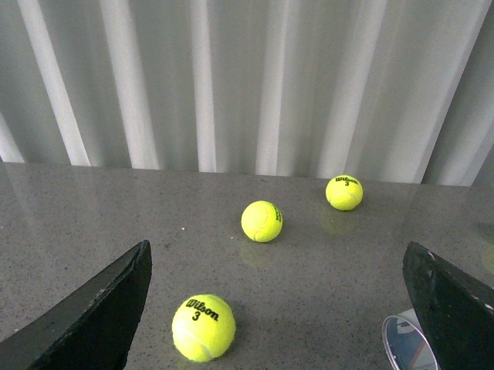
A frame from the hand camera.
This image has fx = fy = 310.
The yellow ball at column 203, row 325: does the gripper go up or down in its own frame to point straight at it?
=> down
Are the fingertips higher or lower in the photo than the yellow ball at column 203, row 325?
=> higher
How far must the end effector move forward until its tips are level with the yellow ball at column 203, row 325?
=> ~12.4 centimeters
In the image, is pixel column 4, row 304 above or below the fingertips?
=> below
